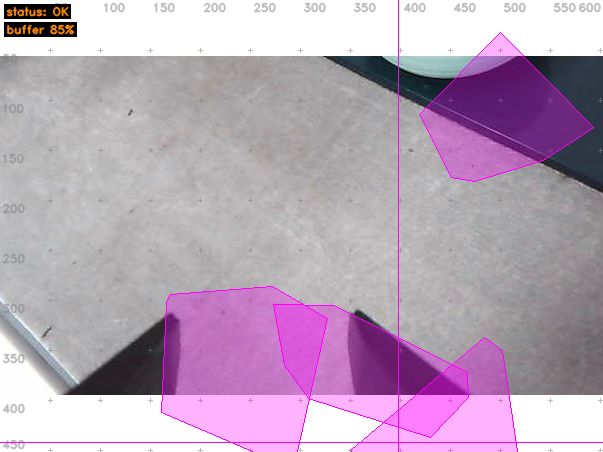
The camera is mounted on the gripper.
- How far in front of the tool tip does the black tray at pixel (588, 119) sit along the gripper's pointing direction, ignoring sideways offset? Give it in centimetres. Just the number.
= 17.8
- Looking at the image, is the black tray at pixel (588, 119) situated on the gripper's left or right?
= right
